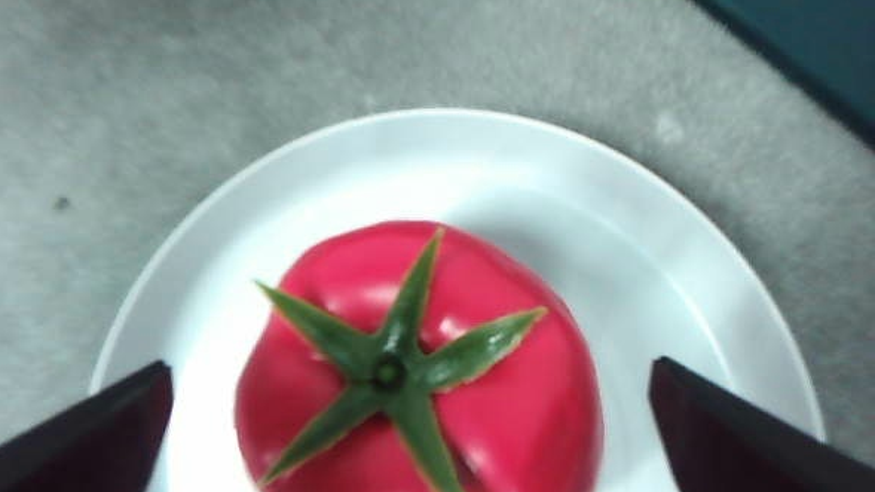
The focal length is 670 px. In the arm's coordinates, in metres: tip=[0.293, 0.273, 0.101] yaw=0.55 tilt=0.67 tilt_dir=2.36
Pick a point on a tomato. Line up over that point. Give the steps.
Tomato: pixel (422, 400)
Where the gripper would land: (417, 380)
Error right in the picture ≈ 0.001 m
Error up in the picture ≈ -0.003 m
Picture right, in the arm's axes = (cos(yaw), sin(yaw)) = (cos(0.55), sin(0.55)) = (0.853, 0.523)
Picture up, in the arm's axes = (-sin(yaw), cos(yaw)) = (-0.523, 0.853)
Move = error right × picture right + error up × picture up = 0.001 × (0.853, 0.523) + (-0.003) × (-0.523, 0.853) = (0.002, -0.002) m
New position = tip + move = (0.293, 0.273) + (0.002, -0.002) = (0.295, 0.271) m
Distance to move = √(0.002² + (-0.002)²) = 0.003 m
Lined up to begin with (within 0.02 m)? 0.003 < 0.02, so yes
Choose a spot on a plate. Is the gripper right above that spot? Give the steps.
Plate: pixel (669, 251)
Where the gripper would land: (417, 380)
Error right in the picture ≈ 0.057 m
Error up in the picture ≈ 0.036 m
Picture right, in the arm's axes = (cos(yaw), sin(yaw)) = (cos(0.55), sin(0.55)) = (0.853, 0.523)
Picture up, in the arm's axes = (-sin(yaw), cos(yaw)) = (-0.523, 0.853)
Move = error right × picture right + error up × picture up = 0.057 × (0.853, 0.523) + 0.036 × (-0.523, 0.853) = (0.030, 0.061) m
New position = tip + move = (0.293, 0.273) + (0.030, 0.061) = (0.323, 0.334) m
Distance to move = √(0.030² + 0.061²) = 0.068 m
Lined up (within 0.02 m)? 0.068 ≥ 0.02, so no
